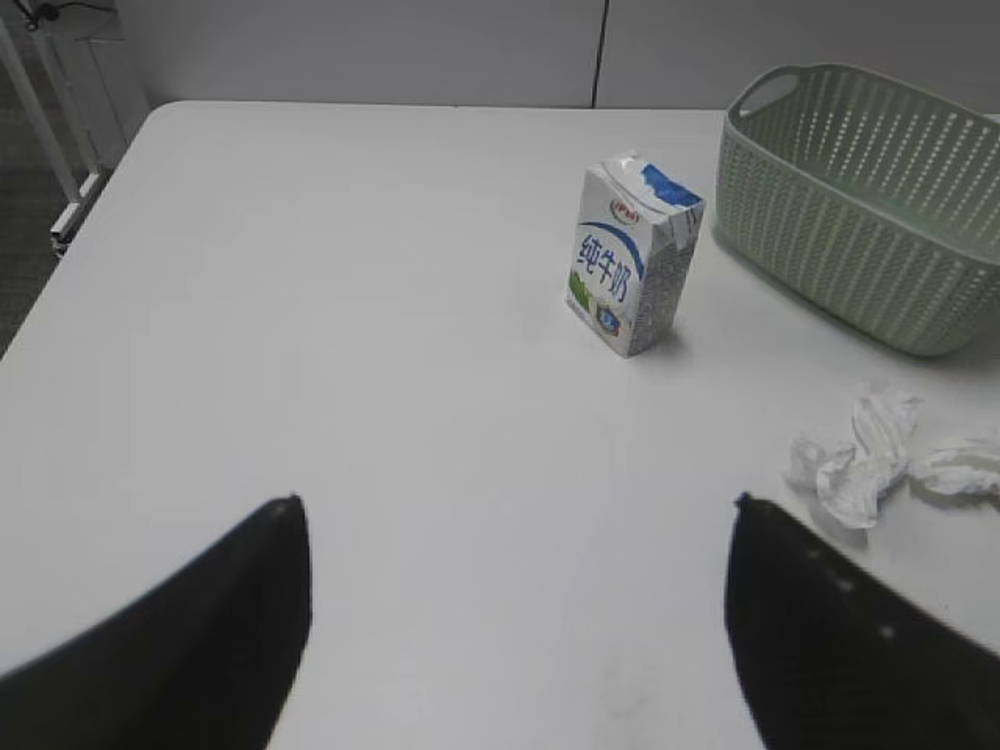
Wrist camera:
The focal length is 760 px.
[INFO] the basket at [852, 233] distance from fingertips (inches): 16.4
